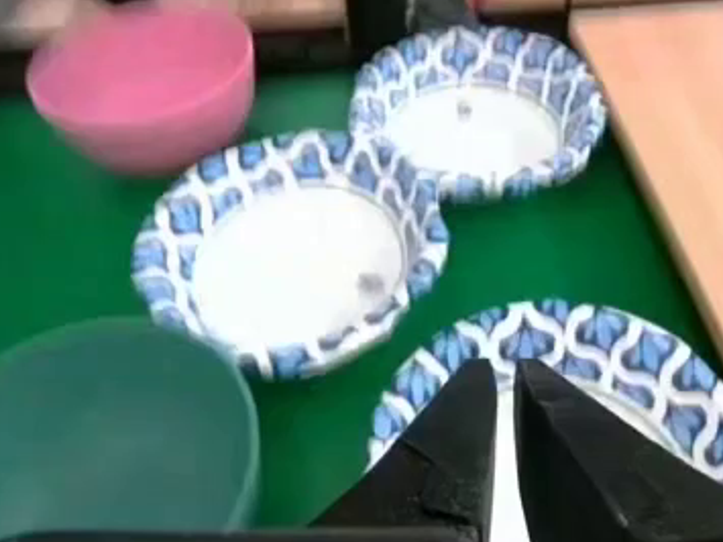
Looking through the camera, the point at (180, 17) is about 20.5 in away.
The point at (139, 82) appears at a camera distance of 20.7 in.
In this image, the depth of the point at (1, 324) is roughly 16.9 in.
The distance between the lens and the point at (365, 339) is 13.3 in.
